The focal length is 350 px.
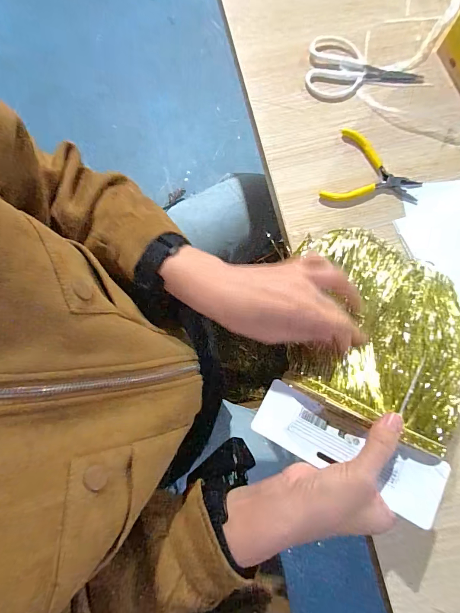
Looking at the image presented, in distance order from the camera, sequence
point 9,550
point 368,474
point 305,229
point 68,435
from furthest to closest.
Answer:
point 305,229 > point 368,474 > point 68,435 > point 9,550

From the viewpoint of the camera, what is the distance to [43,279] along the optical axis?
211 millimetres

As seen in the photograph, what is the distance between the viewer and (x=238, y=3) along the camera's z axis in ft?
1.567

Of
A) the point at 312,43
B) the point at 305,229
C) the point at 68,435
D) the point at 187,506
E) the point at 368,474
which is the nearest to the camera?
the point at 68,435

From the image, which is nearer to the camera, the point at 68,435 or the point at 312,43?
the point at 68,435

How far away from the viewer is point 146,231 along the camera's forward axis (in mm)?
335

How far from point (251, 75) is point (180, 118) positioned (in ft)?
3.604

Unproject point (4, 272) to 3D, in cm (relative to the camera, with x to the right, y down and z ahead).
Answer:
(-12.7, -1.9, 19.5)

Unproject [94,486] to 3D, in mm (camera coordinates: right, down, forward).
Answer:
(-86, 115, 220)

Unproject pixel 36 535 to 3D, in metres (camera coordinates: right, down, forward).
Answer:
(-0.108, 0.127, 0.192)

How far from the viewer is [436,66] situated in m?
0.442

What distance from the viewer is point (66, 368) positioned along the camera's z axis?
8.93 inches

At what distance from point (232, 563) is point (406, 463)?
6.57 inches

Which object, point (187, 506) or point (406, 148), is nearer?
point (187, 506)

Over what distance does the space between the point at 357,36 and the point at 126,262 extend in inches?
16.83

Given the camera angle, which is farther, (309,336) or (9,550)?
(309,336)

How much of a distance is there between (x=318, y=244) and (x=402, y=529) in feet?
0.975

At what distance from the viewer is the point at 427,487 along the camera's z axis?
28.8cm

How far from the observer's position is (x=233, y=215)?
60.1cm

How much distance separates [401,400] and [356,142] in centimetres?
30.5

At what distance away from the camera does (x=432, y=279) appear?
0.352 metres

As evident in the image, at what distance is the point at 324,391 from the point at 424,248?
211 millimetres

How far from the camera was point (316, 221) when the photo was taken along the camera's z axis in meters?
0.399
